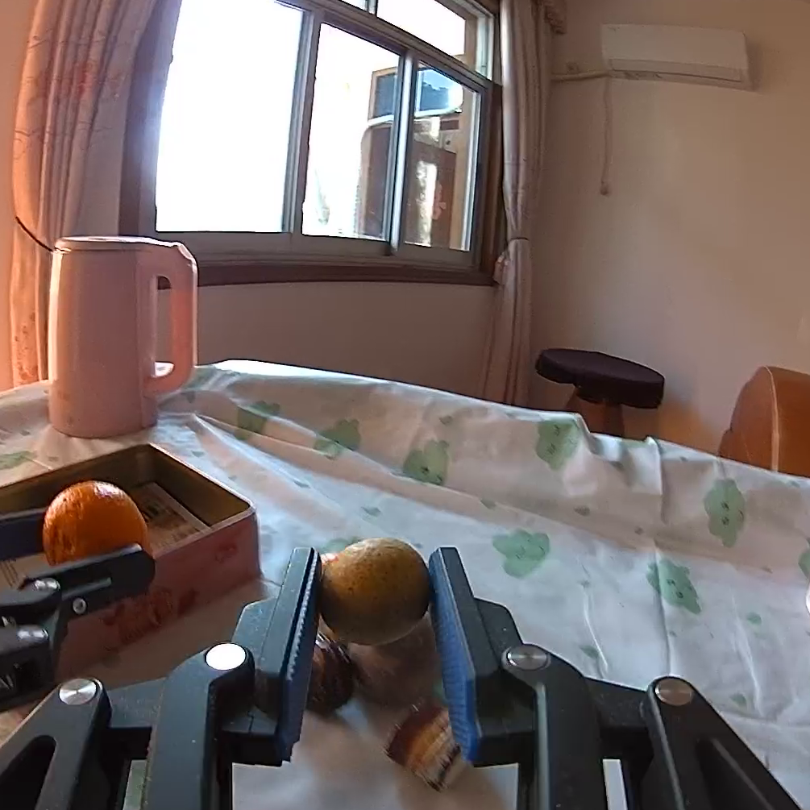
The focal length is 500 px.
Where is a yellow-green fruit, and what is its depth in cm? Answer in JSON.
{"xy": [375, 590], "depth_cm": 10.4}
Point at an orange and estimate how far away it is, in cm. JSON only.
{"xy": [93, 517], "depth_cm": 15.7}
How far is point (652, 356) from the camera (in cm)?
211.7
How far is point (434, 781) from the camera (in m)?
0.161
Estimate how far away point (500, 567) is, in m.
0.331
